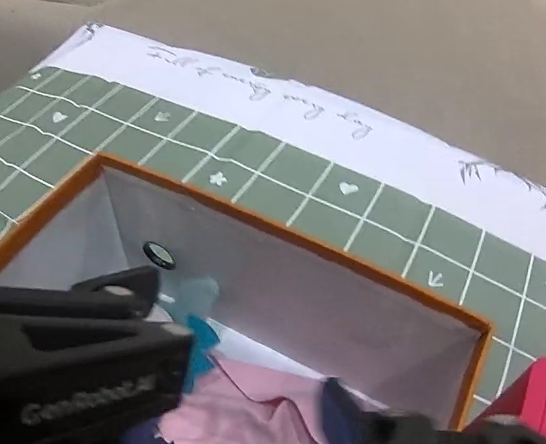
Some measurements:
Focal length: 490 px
Of pixel <308, 47> and pixel <207, 106>, the one in front from the camera's view is pixel <207, 106>.
The Euclidean distance from pixel <532, 70> to pixel <243, 221> measures 55.4 centimetres.
Between pixel <532, 70> and pixel <243, 221>, the one that comes first in depth is pixel <243, 221>.
Between pixel <243, 441> and pixel <77, 96>, the object deeper in the scene is pixel <77, 96>.
